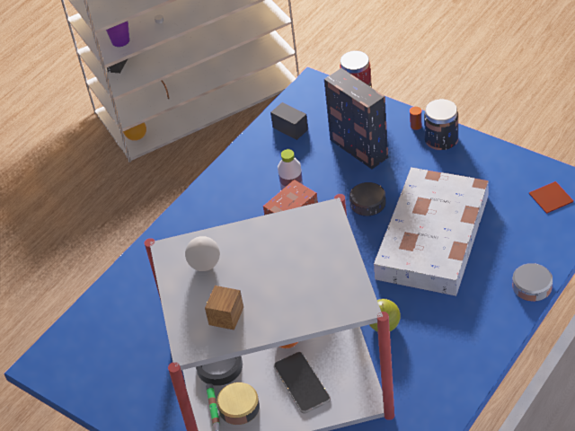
i need the depth for the can seen at (238, 403)
[1] 1.02 metres [2] 3.60 metres [3] 1.55 metres [4] 2.37 metres
[4] 2.37 metres
I'm trying to tell which is farther from the camera, the marker seen at (213, 406) or the spot at (270, 164).
[1] the marker seen at (213, 406) [2] the spot at (270, 164)
[2] the spot at (270, 164)
How far is the box seen at (432, 231) from me, looking through this camera?
[1] 1.29 metres [2] 5.36 metres [3] 2.62 metres
[3] 2.62 metres
How far does the spot at (341, 400) lie from the point of view of this shot?
[1] 0.76 metres [2] 2.39 metres [3] 0.43 metres [4] 1.35 metres
[2] 2.39 metres
I want to know how far the spot at (524, 199) is from the camera.
[1] 5.35 metres [2] 2.73 metres
[2] 2.73 metres
Would you say the spot at (269, 219) sits under 1 metre away from the camera?
[1] No [2] Yes
[1] No
What distance is there between the marker seen at (213, 406) and the box seen at (432, 231)?
[1] 0.41 metres [2] 0.64 metres
[2] 0.64 metres
